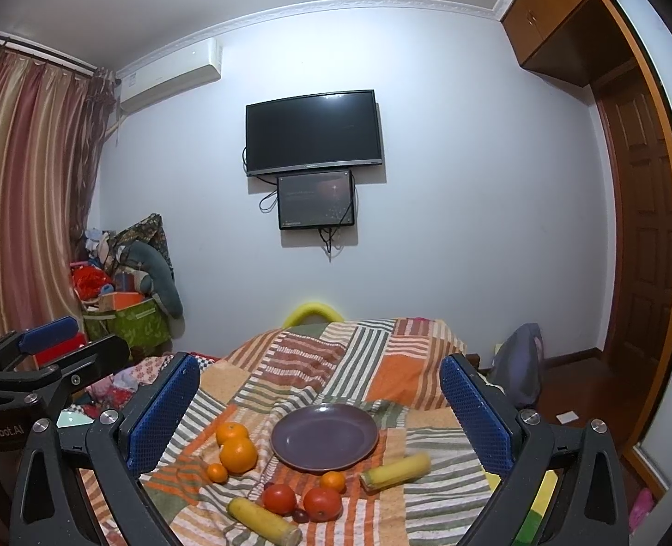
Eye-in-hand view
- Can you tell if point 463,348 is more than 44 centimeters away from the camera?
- Yes.
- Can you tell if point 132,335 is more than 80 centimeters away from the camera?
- Yes.
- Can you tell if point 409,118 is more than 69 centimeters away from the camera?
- Yes.
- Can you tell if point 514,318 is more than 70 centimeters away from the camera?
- Yes.
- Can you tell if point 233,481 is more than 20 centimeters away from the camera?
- Yes.
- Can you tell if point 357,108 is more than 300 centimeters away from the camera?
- No.
